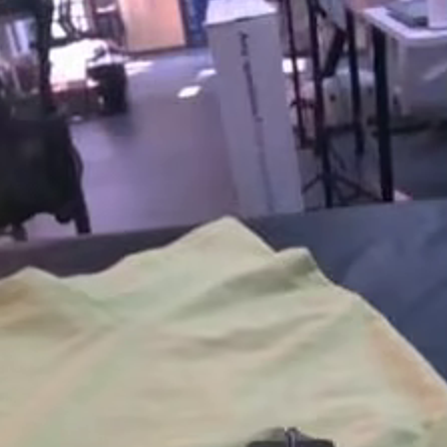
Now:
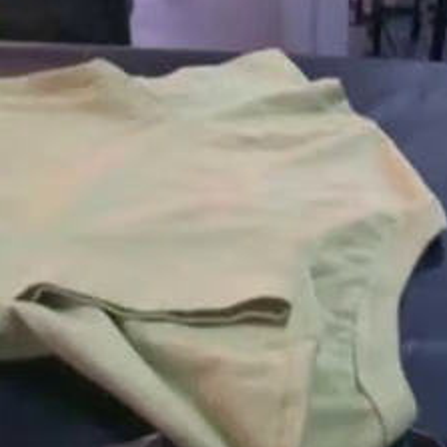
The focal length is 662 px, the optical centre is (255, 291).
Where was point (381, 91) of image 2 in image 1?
[354, 249]
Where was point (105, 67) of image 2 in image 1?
[35, 275]
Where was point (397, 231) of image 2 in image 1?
out of view
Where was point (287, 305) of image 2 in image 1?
out of view
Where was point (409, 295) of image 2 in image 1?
out of view
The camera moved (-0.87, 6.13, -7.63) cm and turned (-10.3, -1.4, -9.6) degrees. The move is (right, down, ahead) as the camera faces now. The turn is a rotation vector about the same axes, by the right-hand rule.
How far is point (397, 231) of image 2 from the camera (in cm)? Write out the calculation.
Match in image 1: out of view, so can't triangulate
Depth by eye ≈ 35.9 cm
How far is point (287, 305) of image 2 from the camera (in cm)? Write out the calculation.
Match in image 1: out of view, so can't triangulate
Depth by eye ≈ 29.9 cm
